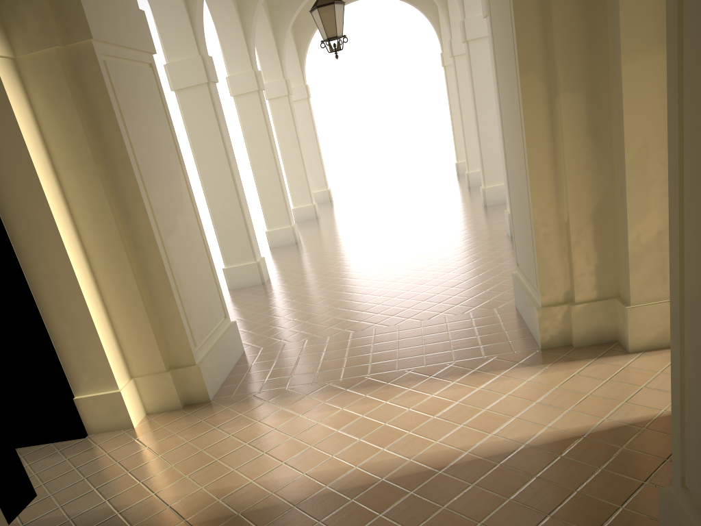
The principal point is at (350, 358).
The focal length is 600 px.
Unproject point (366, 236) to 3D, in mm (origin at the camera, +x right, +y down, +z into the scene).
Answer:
(370, -2806, 13790)

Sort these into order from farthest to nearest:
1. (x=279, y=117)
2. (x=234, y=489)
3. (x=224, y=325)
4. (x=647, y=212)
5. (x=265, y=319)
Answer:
(x=279, y=117)
(x=265, y=319)
(x=224, y=325)
(x=647, y=212)
(x=234, y=489)

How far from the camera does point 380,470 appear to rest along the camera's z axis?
452 cm

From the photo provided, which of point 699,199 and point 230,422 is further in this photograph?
point 230,422

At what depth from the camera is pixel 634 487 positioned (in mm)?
3747

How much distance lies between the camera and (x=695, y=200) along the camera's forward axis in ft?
7.37

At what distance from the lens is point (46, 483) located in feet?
18.0

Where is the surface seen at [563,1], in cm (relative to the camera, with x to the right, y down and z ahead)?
(171, -286, 480)

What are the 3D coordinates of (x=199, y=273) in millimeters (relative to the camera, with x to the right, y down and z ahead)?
(-1738, -979, 6902)

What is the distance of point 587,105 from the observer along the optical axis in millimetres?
5070

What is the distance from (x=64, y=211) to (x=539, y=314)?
4657 mm

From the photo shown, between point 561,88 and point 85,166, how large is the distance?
432 cm

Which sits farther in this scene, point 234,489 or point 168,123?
point 168,123

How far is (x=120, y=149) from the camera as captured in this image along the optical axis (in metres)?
5.62

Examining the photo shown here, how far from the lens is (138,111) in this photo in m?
6.00

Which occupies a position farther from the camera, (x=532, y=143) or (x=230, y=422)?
(x=230, y=422)

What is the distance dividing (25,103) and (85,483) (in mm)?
3439

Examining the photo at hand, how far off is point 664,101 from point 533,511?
11.3 ft

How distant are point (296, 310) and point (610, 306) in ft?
15.8

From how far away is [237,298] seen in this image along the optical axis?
35.1 feet

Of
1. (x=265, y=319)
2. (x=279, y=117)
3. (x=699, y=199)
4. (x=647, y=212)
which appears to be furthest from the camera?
(x=279, y=117)

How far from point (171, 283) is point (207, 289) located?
38.4 inches

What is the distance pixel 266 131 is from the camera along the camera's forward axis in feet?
46.0
